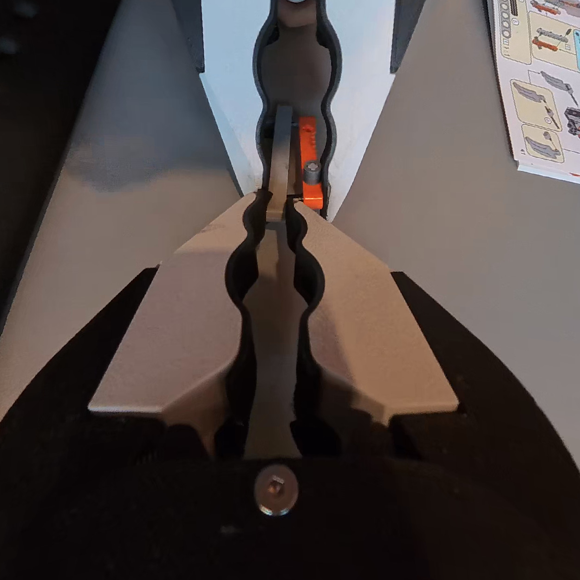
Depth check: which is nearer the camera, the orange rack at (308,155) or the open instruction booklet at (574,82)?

The orange rack

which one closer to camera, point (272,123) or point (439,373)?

Point (439,373)

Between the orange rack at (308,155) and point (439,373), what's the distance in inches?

Approx. 4.4 inches

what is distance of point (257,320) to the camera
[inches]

Approx. 6.2 inches

